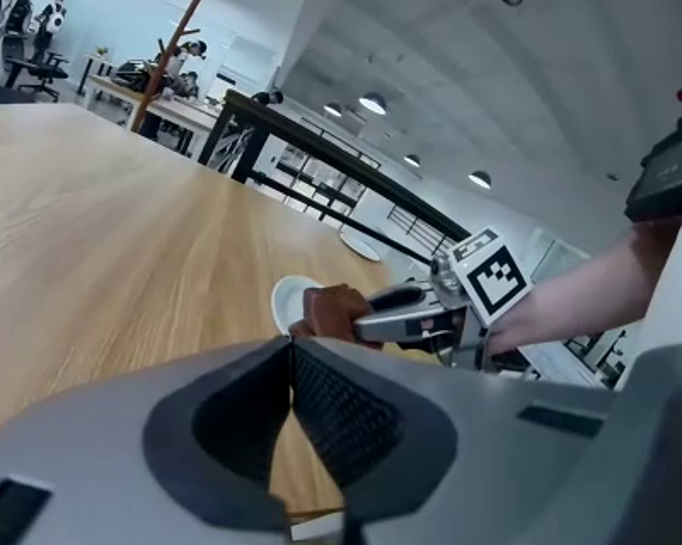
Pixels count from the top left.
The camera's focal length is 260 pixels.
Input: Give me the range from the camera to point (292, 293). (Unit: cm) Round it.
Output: ~40 cm
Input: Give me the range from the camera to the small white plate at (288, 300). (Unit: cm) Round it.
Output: ~38 cm
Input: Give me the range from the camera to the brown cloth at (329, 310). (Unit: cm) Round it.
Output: ~26 cm
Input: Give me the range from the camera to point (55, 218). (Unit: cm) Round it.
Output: ~19 cm
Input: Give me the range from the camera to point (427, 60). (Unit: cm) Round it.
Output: ~331 cm
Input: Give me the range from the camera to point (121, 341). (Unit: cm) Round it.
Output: ~18 cm
